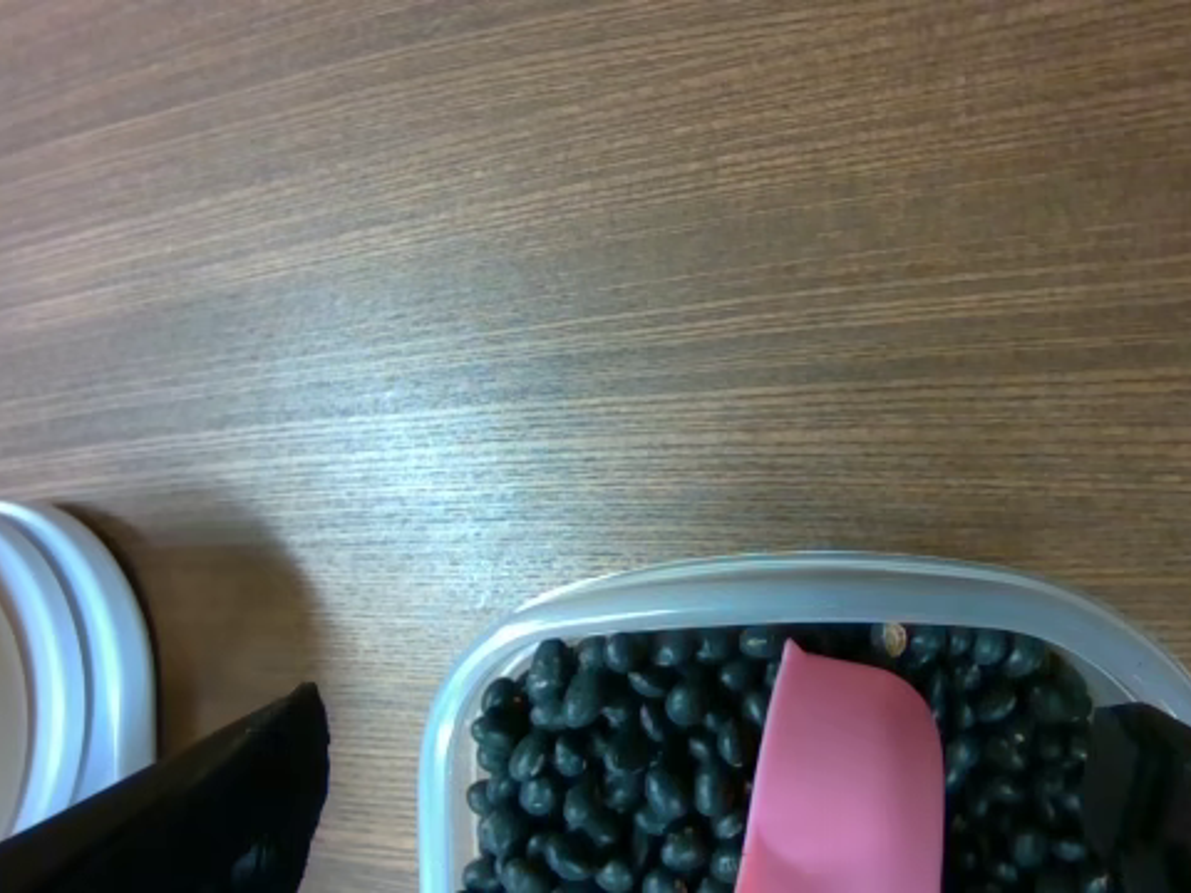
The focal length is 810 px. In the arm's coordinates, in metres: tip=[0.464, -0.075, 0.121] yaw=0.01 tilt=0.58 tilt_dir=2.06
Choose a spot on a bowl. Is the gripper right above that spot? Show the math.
Bowl: at (812, 586)
Spot straight below the gripper: (829, 639)
Gap right in the picture ≈ 0.000 m
Gap up in the picture ≈ 0.012 m
Picture right, in the arm's axes = (cos(yaw), sin(yaw)) = (cos(0.01), sin(0.01)) = (1.000, 0.010)
Picture up, in the arm's axes = (-sin(yaw), cos(yaw)) = (-0.010, 1.000)
Move = gap right × picture right + gap up × picture up = 0.000 × (1.000, 0.010) + 0.012 × (-0.010, 1.000) = (0.000, 0.012) m
Target = tip + move = (0.464, -0.075) + (0.000, 0.012) = (0.464, -0.063) m
Distance to move = √(0.000² + 0.012²) = 0.012 m
Lined up (within 0.02 m)? 0.012 < 0.02, so yes
